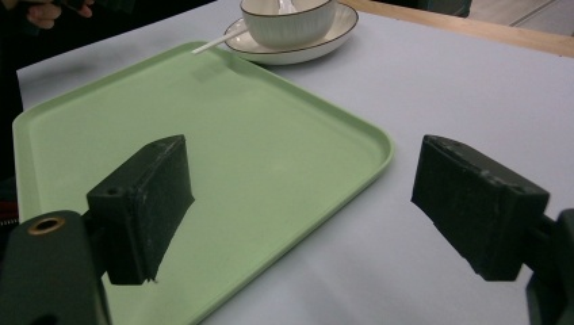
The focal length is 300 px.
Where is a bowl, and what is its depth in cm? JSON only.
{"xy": [286, 30], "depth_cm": 33.3}
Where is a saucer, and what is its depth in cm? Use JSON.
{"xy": [245, 48], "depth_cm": 39.6}
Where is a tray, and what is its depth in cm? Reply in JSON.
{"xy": [287, 156], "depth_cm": 25.4}
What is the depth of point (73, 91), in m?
0.39
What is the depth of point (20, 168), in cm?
28.3
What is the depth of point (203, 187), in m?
0.24
